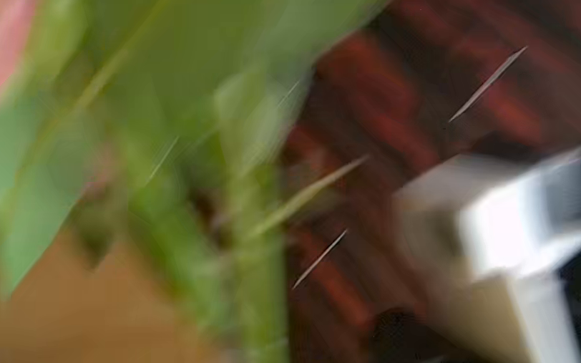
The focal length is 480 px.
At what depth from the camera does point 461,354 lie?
0.20 m

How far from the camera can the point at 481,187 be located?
6.46 inches

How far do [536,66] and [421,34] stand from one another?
0.513 ft

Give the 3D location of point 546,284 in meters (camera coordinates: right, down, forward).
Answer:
(0.084, 0.033, 0.171)

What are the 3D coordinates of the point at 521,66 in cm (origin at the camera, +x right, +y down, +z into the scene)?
(29.9, -13.8, 69.6)

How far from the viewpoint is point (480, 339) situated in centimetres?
19.1

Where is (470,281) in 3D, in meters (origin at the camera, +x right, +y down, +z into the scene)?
(0.061, 0.033, 0.173)

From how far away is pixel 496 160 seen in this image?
0.17 m

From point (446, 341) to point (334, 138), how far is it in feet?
1.92

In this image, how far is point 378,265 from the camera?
0.72 meters

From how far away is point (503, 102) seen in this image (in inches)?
27.49

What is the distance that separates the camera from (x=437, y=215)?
16.9 cm

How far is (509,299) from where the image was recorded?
6.70 inches

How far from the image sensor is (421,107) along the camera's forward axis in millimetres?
735
